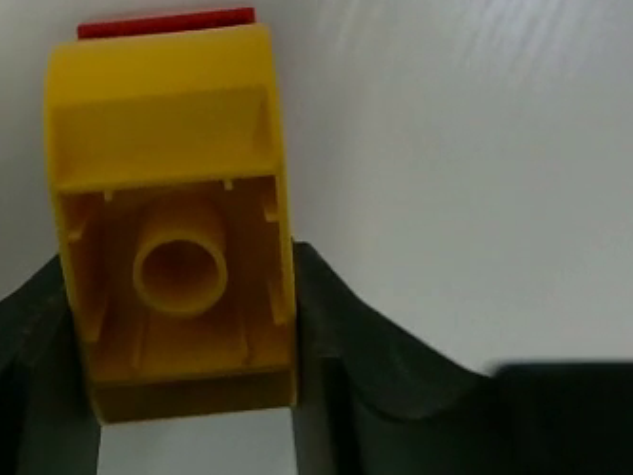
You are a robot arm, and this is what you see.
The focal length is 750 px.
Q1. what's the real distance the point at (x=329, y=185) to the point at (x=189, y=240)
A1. Around 5.6 cm.

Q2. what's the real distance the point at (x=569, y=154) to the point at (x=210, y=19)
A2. Around 8.8 cm.

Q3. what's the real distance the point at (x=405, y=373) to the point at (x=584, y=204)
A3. Around 11.5 cm.

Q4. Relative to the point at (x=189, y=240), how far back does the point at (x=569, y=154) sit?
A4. Around 5.8 cm.

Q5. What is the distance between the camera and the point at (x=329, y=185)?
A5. Around 16.8 cm.

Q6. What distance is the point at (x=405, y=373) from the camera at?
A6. Around 8.2 cm.

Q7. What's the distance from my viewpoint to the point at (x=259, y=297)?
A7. Around 12.0 cm.

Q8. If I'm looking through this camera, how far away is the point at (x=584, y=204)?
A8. Around 18.2 cm.

